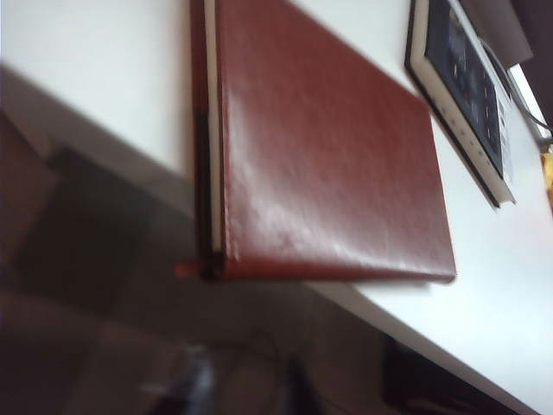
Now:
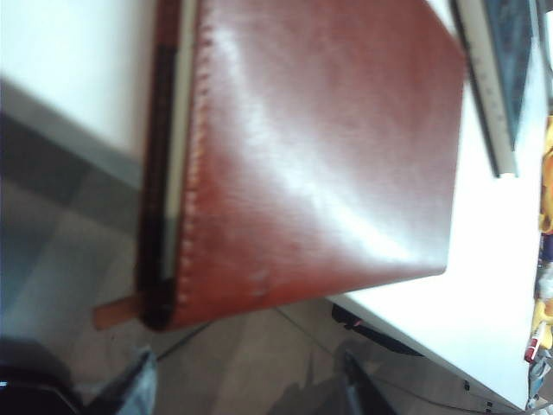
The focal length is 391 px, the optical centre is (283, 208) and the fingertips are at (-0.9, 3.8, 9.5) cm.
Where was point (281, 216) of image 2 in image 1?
[290, 213]
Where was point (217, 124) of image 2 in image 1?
[238, 152]
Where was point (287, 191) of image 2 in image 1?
[291, 196]
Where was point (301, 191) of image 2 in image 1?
[302, 197]
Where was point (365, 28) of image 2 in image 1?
[333, 89]
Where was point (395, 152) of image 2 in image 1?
[375, 172]
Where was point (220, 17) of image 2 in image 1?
[231, 88]
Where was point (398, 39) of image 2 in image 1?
[361, 94]
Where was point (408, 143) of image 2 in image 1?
[385, 166]
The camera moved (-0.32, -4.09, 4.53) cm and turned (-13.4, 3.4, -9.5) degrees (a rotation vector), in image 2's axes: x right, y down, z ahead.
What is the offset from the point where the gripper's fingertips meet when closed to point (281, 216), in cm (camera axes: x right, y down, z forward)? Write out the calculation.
Same point in image 1: (290, 213)
Lens distortion: small
With the camera's turn undone = (290, 213) rotated by (13.4, -3.4, 9.5) degrees = (273, 120)
Shift in y = 120 − 216 = -96 px
Pixels from centre = 120 − 208 = -88 px
Depth = (focal length × move down − pixels from centre × move ahead) ÷ shift = (391 × (-4.09) − (-88) × 4.53) ÷ (-96) = (-1599.19 − (-398.64)) ÷ (-96) = -1200.55 ÷ (-96) = 12.5 cm
Right of the camera = (x − centre x) × depth ÷ focal length = (281 − 283) × 12.5 ÷ 391 = -0.1 cm
Down from the camera = (y − centre y) × depth ÷ focal length = (216 − 208) × 12.5 ÷ 391 = 0.3 cm
Offset = (right, down, depth) − fingertips = (-0.1, 0.3, 12.5) − (-0.9, 3.8, 9.5) = (0.8, -3.5, 3.0) cm
Would the fingertips close on that exact spot? no
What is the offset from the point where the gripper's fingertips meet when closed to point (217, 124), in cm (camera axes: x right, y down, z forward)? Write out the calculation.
Same point in image 1: (238, 152)
Lens distortion: small
With the camera's turn undone = (238, 152) rotated by (13.4, -3.4, 9.5) degrees = (229, 44)
Shift in y = 44 − 124 = -80 px
Pixels from centre = 44 − 208 = -164 px
Depth = (focal length × move down − pixels from centre × move ahead) ÷ shift = (391 × (-4.09) − (-164) × 4.53) ÷ (-80) = (-1599.19 − (-742.92)) ÷ (-80) = -856.27 ÷ (-80) = 10.7 cm
Right of the camera = (x − centre x) × depth ÷ focal length = (217 − 283) × 10.7 ÷ 391 = -1.8 cm
Down from the camera = (y − centre y) × depth ÷ focal length = (124 − 208) × 10.7 ÷ 391 = -2.3 cm
Offset = (right, down, depth) − fingertips = (-1.8, -2.3, 10.7) − (-0.9, 3.8, 9.5) = (-0.9, -6.1, 1.2) cm
Would the fingertips close on that exact spot? no
